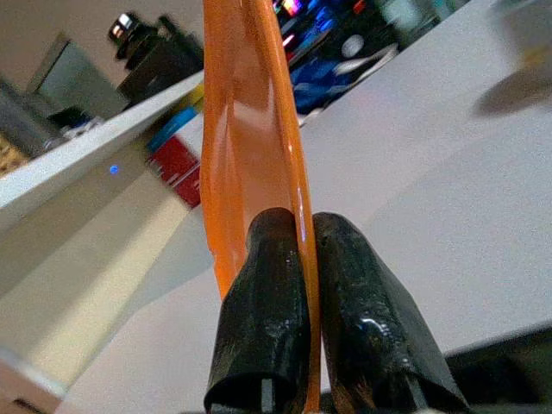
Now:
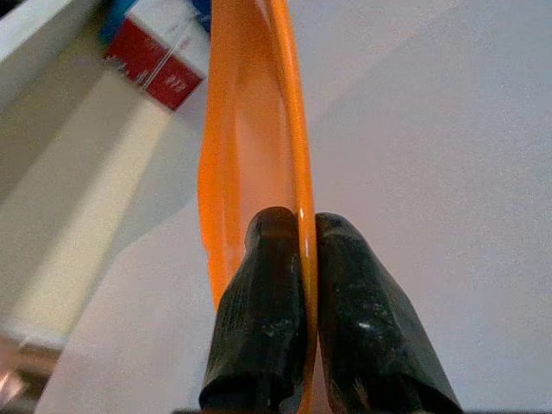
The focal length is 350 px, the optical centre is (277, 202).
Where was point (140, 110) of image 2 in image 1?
[166, 204]
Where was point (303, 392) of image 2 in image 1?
on the gripper
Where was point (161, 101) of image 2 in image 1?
[184, 199]
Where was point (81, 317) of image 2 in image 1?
[87, 370]
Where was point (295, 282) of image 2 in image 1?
on the gripper
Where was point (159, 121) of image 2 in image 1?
[180, 214]
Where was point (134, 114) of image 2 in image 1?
[160, 206]
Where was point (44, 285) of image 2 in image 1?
[61, 336]
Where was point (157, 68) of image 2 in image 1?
[186, 173]
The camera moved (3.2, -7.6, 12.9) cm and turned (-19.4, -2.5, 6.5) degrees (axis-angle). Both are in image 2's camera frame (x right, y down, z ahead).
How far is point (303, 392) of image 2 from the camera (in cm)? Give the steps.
Same point in image 1: it moves with the camera, so can't triangulate
Depth ≈ 6.4 cm
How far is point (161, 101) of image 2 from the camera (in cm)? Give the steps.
Same point in image 1: (184, 199)
Lens distortion: small
With the camera's turn undone = (184, 199) rotated by (19.4, 2.5, -6.5) degrees = (189, 87)
Shift in x = 189 - 161 = 28 px
Pixels from centre = 189 - 277 = -88 px
Depth = (focal length * move right - pixels from centre * move ahead) / shift = (350 * 3.2 - (-88) * 12.9) / 28 = (1120 - (-1135.2)) / 28 = 2255.2 / 28 = 80.5 cm
